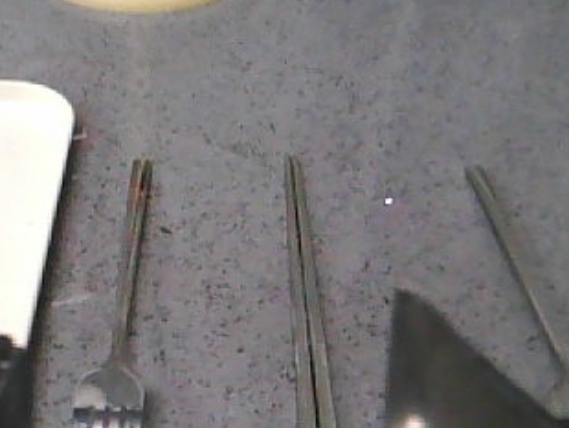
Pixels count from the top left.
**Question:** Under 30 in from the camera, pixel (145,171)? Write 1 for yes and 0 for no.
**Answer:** 1

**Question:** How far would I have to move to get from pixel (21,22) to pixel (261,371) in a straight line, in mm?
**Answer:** ~287 mm

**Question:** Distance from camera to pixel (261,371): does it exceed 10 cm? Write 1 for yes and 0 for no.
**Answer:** 1

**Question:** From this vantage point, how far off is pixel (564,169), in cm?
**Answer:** ~46.0 cm

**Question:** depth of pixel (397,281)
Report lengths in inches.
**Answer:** ~15.3 in

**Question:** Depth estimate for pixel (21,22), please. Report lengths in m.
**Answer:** ~0.521 m

